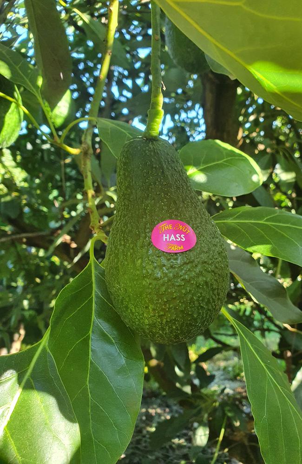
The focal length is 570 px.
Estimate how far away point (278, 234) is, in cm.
33.8
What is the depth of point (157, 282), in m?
0.279
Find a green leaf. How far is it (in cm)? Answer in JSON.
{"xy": [220, 168], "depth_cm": 37.8}
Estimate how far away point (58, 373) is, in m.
0.284
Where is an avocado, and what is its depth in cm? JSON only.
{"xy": [151, 268], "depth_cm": 28.1}
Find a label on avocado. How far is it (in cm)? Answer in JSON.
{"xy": [173, 236], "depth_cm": 28.5}
